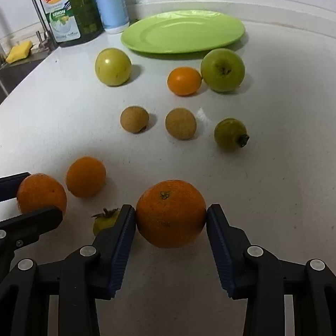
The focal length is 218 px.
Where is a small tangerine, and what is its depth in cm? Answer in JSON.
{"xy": [184, 80], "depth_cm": 22.7}
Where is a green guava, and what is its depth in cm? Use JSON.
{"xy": [229, 134], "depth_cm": 17.5}
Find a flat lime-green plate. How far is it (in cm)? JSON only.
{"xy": [185, 32], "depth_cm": 36.1}
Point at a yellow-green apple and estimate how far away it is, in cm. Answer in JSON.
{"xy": [113, 66], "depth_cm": 25.0}
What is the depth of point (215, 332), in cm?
10.2
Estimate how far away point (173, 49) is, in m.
0.289
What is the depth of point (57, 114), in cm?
26.0
